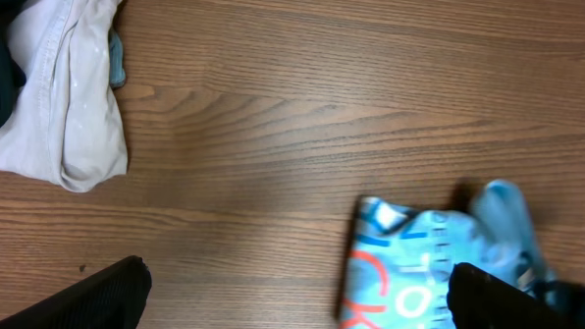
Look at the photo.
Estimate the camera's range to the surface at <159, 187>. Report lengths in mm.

Its depth is about 328 mm.

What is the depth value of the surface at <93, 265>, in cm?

Close to 32.7 cm.

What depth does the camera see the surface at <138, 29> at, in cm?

Approximately 31.4 cm.

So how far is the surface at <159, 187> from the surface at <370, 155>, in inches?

It's about 8.9 in.

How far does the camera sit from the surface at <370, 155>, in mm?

349 mm or so.

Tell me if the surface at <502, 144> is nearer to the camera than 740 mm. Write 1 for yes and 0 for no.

1

